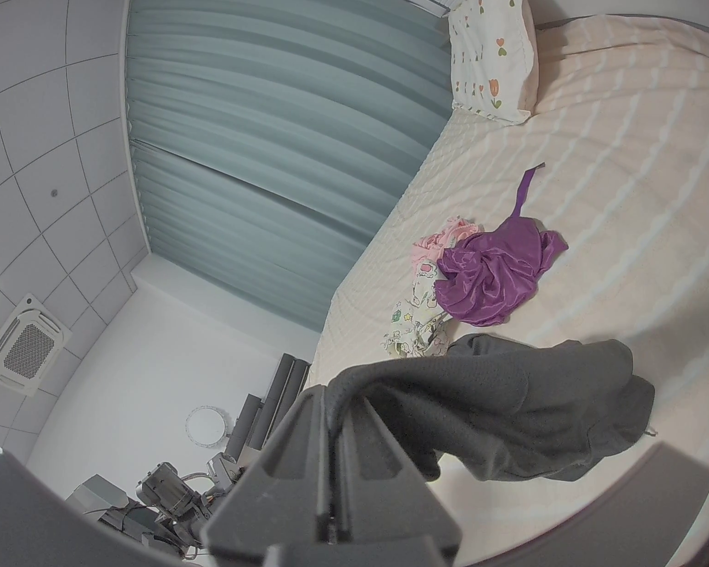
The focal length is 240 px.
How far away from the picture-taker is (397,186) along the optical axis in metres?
1.606

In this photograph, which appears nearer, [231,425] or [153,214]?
[153,214]

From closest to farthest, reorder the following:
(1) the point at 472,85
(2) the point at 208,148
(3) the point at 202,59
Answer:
(1) the point at 472,85
(3) the point at 202,59
(2) the point at 208,148

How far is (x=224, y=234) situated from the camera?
2217mm

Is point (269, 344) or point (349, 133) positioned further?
point (269, 344)

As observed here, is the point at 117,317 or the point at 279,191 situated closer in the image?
the point at 279,191

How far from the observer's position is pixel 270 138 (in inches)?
56.79

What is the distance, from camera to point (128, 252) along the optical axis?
2.227 m

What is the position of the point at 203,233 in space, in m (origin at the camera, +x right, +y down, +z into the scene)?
(-1.649, -0.537, 2.250)

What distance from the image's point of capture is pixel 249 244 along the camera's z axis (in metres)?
2.266

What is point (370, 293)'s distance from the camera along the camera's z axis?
1144 millimetres

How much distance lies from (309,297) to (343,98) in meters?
2.058

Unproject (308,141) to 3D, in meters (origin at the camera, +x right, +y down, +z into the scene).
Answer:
(-0.297, -0.972, 1.442)

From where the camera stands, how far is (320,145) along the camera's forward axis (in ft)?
4.775

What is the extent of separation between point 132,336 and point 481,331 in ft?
12.325

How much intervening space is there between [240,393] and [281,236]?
207.0cm

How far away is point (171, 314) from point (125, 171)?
1979mm

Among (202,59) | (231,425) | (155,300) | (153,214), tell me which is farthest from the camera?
(155,300)

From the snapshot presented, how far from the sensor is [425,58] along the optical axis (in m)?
0.999

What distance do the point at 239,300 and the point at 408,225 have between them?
2679 millimetres

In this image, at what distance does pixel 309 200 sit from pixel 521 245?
168.1cm

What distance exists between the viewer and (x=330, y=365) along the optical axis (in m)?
1.246

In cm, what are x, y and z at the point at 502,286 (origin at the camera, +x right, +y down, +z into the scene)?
(24.7, 0.8, 36.9)
